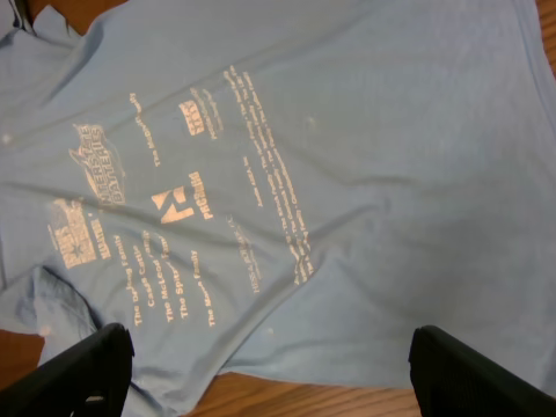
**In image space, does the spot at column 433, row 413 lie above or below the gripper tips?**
The spot at column 433, row 413 appears below the gripper tips in the image.

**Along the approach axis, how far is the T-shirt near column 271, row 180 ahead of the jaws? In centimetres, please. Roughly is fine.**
Looking down the gripper's axis, the fingertips are behind the T-shirt near column 271, row 180 by 29 centimetres.

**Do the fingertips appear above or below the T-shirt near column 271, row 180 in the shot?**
In the shot, the fingertips are below the T-shirt near column 271, row 180.

